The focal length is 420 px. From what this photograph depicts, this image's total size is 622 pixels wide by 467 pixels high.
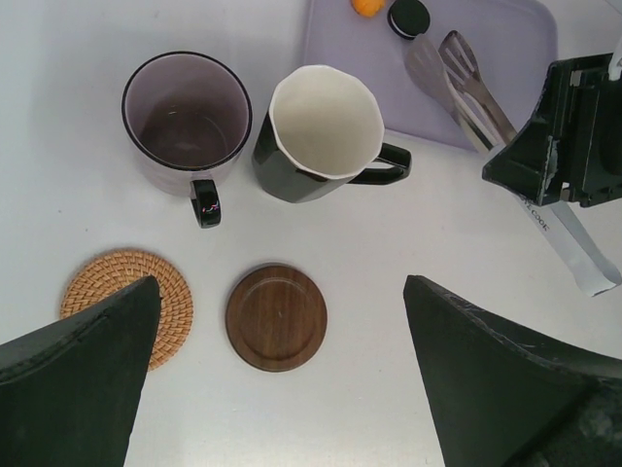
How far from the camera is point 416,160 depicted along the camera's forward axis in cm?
43.8

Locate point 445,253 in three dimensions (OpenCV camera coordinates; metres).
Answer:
(0.135, 0.020, 0.429)

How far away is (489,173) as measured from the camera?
1.216 ft

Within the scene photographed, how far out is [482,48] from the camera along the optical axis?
0.49 meters

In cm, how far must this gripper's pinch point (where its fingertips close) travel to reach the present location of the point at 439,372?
5.9

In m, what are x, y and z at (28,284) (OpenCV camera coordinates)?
(-0.219, 0.039, 0.309)

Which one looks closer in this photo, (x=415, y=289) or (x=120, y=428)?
(x=120, y=428)

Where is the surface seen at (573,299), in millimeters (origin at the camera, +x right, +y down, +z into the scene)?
(286, 72, 469)

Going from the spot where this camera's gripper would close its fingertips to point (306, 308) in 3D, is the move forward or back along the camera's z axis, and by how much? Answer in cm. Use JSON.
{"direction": "forward", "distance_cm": 22.0}

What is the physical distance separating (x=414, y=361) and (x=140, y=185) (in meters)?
0.30

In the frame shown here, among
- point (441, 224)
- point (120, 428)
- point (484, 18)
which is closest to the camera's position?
point (120, 428)

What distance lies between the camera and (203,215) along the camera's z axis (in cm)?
29.0

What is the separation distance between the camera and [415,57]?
0.45m

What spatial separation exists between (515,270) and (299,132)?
27.6 centimetres

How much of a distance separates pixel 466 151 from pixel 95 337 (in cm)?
43.7

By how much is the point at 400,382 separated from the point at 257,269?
0.17 m

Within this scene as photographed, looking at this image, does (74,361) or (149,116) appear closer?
(74,361)

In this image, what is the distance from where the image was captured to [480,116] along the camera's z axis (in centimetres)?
42.8

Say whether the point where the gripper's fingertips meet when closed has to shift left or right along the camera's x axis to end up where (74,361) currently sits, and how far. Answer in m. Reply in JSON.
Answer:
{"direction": "left", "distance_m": 0.041}

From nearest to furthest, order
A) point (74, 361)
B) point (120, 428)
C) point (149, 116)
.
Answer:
point (74, 361), point (120, 428), point (149, 116)

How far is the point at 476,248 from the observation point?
44.2cm

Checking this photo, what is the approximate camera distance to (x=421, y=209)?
1.409 feet

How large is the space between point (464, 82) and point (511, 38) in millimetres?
128

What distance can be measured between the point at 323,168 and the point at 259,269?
0.336 ft

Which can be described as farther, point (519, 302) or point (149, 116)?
point (519, 302)

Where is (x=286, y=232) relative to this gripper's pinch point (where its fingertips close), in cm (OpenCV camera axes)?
(-1.3, -2.0, 23.2)

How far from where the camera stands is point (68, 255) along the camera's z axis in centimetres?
32.1
